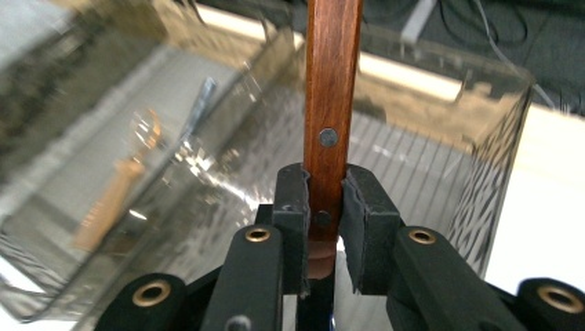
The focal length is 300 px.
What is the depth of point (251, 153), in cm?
23.7
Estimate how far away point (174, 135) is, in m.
0.280
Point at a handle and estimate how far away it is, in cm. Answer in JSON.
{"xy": [100, 219], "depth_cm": 23.2}
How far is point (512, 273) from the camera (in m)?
0.199
